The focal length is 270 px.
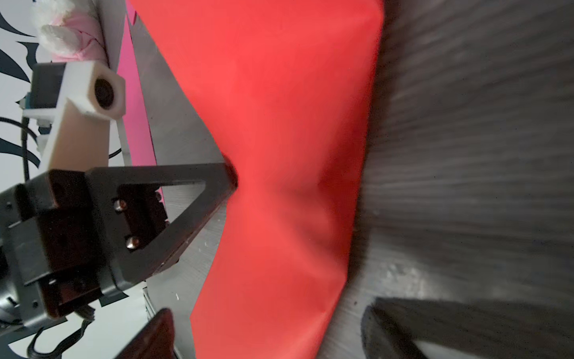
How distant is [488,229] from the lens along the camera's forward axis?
6.8 centimetres

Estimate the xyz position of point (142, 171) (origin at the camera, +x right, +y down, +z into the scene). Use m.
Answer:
(-0.083, -0.005, 0.149)

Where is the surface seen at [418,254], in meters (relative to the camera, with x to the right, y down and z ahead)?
(0.040, 0.021, 0.083)

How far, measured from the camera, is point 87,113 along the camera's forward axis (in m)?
0.163

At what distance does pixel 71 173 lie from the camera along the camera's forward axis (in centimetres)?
13.6

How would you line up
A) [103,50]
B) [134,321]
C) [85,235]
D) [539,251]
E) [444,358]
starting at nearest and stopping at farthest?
[539,251] < [444,358] < [85,235] < [103,50] < [134,321]

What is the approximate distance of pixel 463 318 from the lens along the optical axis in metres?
0.077

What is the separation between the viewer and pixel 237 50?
0.103 meters

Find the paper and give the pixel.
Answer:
(280,93)

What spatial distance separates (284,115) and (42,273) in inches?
5.04

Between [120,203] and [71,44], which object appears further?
[71,44]

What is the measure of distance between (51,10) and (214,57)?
0.594 meters

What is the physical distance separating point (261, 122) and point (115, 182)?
0.302ft

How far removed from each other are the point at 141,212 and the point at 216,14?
0.113m

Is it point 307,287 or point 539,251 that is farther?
point 307,287

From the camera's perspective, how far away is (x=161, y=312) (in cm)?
9.1

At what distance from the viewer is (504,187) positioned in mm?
63

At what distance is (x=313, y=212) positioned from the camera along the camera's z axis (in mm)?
110
